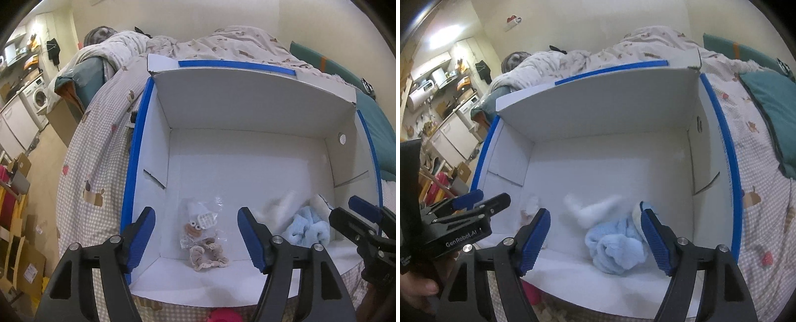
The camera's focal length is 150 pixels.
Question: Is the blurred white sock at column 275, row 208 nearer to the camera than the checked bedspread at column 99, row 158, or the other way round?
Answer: The blurred white sock.

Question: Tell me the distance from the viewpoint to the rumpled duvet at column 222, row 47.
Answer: Roughly 74.3 cm.

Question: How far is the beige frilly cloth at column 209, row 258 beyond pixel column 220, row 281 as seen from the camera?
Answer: Roughly 5.3 cm.

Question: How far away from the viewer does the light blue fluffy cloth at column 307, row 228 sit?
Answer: Roughly 15.8 cm.

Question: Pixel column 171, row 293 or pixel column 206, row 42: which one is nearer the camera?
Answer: Pixel column 171, row 293.

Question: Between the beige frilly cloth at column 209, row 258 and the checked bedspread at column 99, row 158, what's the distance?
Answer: Roughly 27.3 cm.

